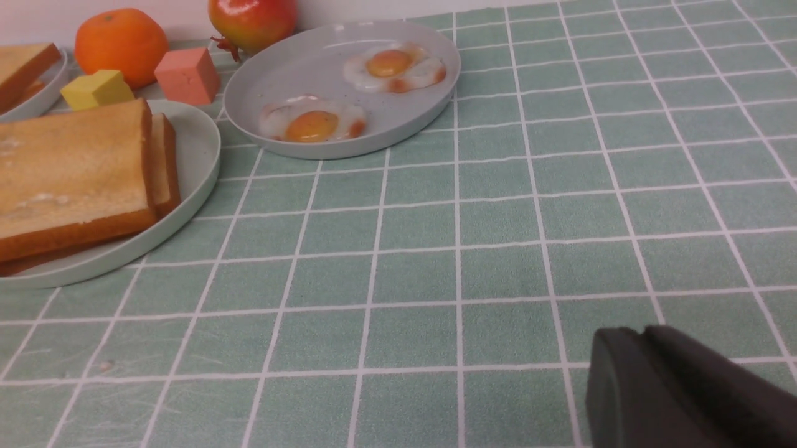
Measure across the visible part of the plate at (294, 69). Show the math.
True span ≈ 18.3 cm
Edges: (223, 101), (457, 81)
Apparent span = √((457 − 223)² + (101 − 81)²) = 235 px
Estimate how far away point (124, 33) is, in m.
0.486
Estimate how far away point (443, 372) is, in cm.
26.6
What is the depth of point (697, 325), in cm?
26.6
